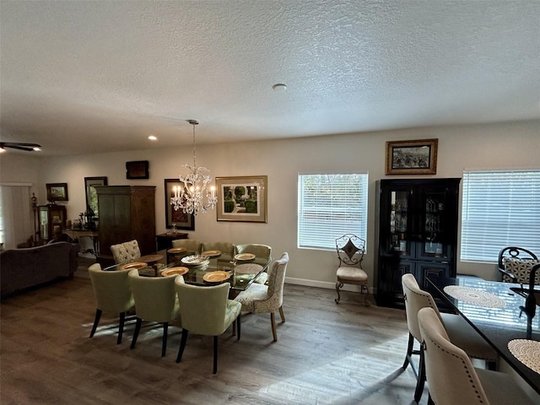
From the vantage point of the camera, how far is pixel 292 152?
13.6 feet

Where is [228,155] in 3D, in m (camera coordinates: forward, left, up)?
(4.53, 0.88, 0.98)

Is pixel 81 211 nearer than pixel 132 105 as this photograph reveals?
No

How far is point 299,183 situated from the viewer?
13.7 ft

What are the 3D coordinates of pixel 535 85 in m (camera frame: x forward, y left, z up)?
(2.04, -2.51, 1.10)

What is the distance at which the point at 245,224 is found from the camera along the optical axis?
4488 mm

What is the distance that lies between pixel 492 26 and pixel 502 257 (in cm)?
333

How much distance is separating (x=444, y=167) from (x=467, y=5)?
9.38 ft

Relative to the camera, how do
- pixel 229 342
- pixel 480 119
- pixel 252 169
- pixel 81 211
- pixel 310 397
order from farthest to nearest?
pixel 81 211 > pixel 252 169 > pixel 480 119 > pixel 229 342 > pixel 310 397

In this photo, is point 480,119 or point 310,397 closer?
point 310,397

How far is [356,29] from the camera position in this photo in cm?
133

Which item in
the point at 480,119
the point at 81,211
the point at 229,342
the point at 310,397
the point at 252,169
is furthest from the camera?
the point at 81,211

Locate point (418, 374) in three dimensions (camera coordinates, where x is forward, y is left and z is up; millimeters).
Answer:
(1909, -1318, -1519)

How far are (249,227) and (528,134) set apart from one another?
4.60 m

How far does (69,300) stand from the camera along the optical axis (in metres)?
3.53

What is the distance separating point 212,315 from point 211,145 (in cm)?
350

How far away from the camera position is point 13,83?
1.98 metres

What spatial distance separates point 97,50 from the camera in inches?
60.3

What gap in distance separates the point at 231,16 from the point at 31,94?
2484mm

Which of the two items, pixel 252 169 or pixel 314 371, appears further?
pixel 252 169

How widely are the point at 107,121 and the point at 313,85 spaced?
9.67 ft

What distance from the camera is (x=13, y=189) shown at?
5.79 metres

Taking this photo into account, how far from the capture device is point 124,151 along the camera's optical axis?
5348 mm
